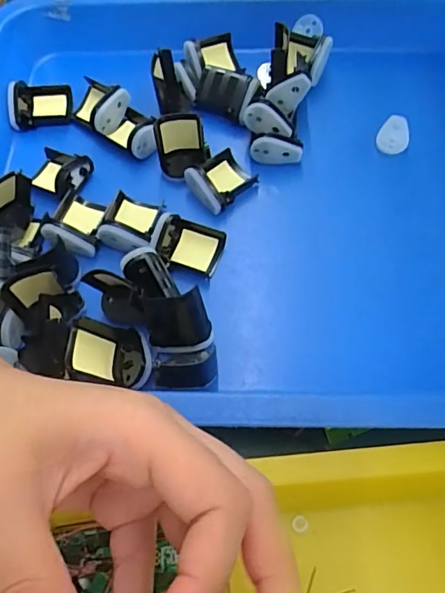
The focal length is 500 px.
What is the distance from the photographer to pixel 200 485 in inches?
5.21

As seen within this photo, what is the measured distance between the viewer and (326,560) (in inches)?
9.70

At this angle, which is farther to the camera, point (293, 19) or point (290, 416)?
point (293, 19)

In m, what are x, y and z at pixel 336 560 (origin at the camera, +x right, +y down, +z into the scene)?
(0.058, 0.135, 0.247)

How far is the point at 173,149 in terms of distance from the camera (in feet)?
1.161

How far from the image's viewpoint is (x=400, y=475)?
0.768 feet

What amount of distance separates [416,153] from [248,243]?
5.54 inches

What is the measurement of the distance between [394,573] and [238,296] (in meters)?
0.175

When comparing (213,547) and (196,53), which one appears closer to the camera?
(213,547)

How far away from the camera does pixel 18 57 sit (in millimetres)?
399

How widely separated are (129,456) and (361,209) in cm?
25.5

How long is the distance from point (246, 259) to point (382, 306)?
0.092 m

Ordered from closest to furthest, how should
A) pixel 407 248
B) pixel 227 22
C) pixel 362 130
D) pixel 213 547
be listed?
1. pixel 213 547
2. pixel 407 248
3. pixel 362 130
4. pixel 227 22

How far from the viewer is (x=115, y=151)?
361 millimetres

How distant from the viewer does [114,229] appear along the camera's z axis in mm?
314

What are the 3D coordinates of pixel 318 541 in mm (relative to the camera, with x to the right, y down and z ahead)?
(49, 125, 249)

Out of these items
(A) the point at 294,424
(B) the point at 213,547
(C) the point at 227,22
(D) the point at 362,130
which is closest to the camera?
(B) the point at 213,547

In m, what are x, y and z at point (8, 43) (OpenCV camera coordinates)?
(-0.164, -0.194, 0.391)

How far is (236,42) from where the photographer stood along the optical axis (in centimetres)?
40.7

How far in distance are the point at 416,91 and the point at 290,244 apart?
0.565 ft

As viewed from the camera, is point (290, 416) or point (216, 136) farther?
point (216, 136)

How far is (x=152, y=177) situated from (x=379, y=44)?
0.218 m

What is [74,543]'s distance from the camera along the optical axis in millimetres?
247
